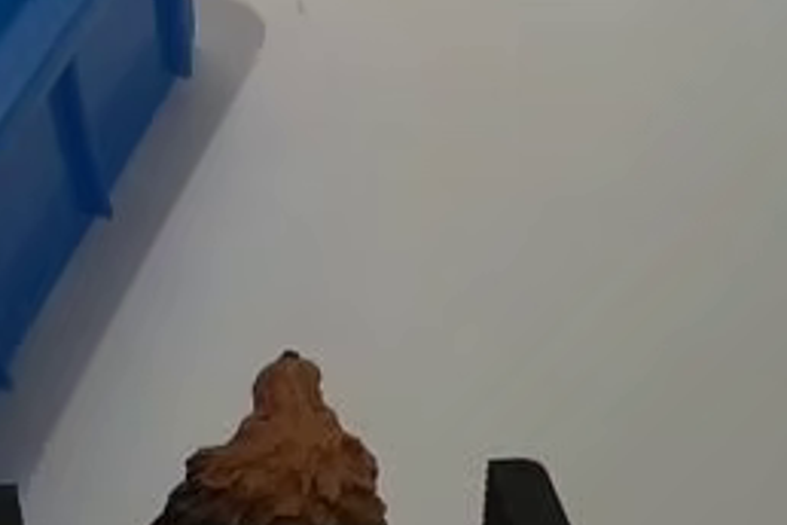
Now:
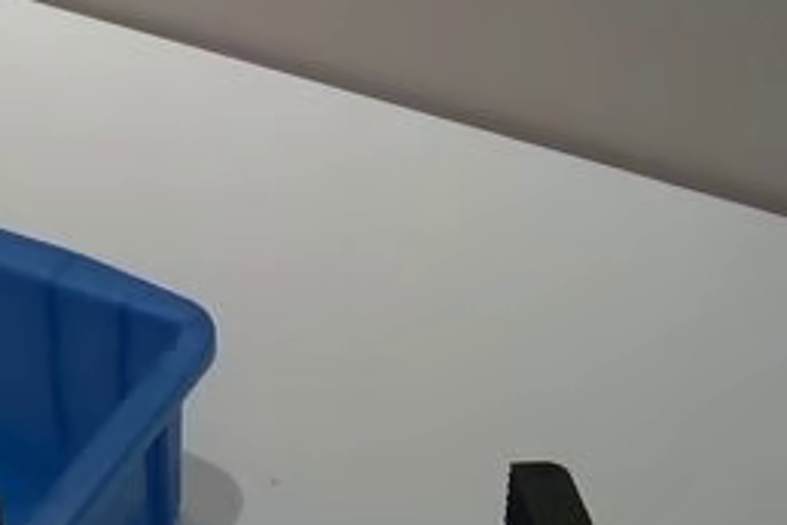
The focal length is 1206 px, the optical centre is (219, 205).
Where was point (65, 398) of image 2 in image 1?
out of view
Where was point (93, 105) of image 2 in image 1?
out of view
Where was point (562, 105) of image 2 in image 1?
out of view
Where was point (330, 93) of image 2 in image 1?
out of view
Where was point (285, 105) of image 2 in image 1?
out of view
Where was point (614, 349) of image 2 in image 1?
out of view
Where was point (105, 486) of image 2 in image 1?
out of view
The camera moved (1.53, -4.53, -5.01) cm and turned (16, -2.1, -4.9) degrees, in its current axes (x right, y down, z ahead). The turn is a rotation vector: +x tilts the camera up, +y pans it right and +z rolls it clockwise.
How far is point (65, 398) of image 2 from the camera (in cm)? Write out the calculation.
Match in image 1: out of view, so can't triangulate
Depth by eye ≈ 35.4 cm
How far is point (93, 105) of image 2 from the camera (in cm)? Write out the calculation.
Match in image 1: out of view, so can't triangulate
Depth by eye ≈ 53.5 cm
